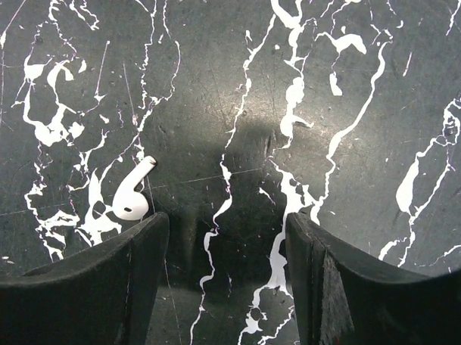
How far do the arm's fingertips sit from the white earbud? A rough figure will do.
5 centimeters
